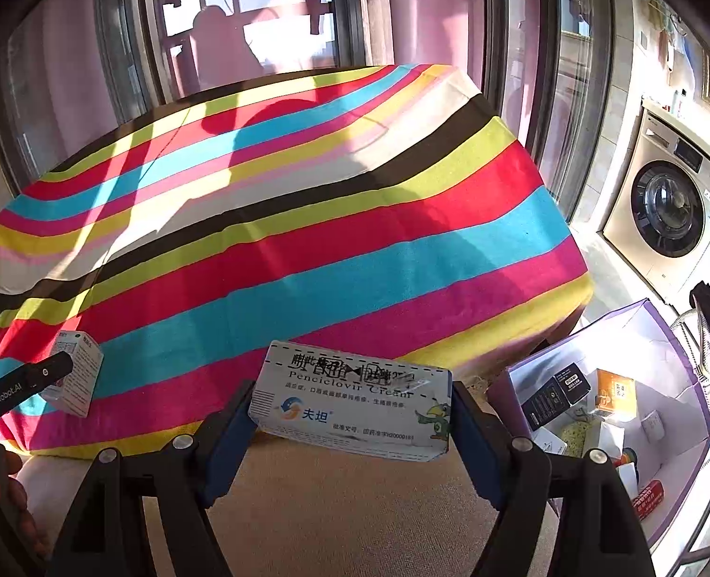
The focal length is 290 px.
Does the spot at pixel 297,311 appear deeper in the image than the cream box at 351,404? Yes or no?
yes
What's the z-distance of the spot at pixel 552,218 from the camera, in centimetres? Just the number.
26.2
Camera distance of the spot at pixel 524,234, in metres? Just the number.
0.272
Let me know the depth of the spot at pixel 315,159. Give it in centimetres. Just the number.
39.8
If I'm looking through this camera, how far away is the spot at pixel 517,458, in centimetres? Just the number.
6.1
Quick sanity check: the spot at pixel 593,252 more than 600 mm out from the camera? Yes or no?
yes
